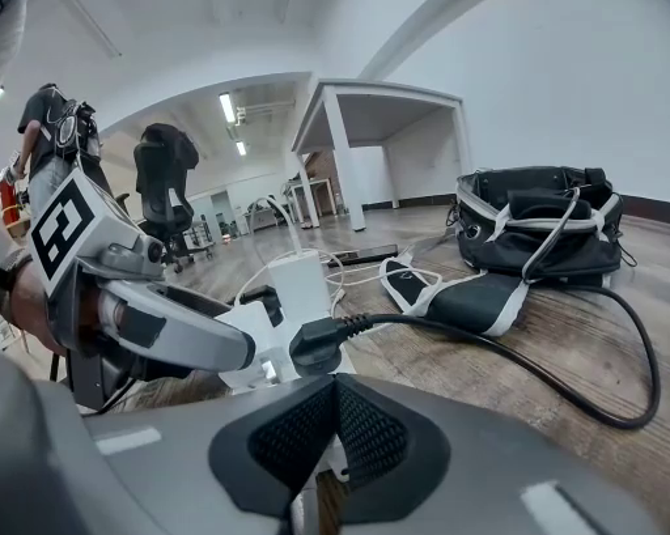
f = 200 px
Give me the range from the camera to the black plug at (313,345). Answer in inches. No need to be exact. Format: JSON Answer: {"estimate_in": 5}
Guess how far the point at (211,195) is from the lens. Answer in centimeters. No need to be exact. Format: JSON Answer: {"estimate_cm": 530}
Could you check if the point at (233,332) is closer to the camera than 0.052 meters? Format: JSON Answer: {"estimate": false}
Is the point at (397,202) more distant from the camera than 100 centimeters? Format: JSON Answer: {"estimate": true}
